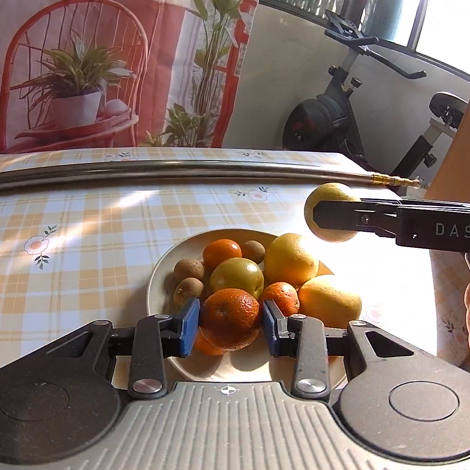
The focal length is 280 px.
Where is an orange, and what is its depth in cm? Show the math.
Location: (230, 314)
Opposite edges: (229, 288), (229, 350)
Apparent size = 350 - 288 = 62 px
Actual size ≈ 3.3 cm
Distance = focal length * actual size / apparent size = 280 * 3.3 / 62 = 14.9 cm
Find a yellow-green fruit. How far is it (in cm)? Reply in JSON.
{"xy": [328, 297], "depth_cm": 22.2}
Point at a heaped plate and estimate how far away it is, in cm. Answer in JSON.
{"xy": [251, 363], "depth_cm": 21.1}
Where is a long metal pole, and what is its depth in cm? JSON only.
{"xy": [47, 176], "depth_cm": 32.8}
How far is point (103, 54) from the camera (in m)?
0.52
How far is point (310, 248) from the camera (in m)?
0.26
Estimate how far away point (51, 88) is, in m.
0.46
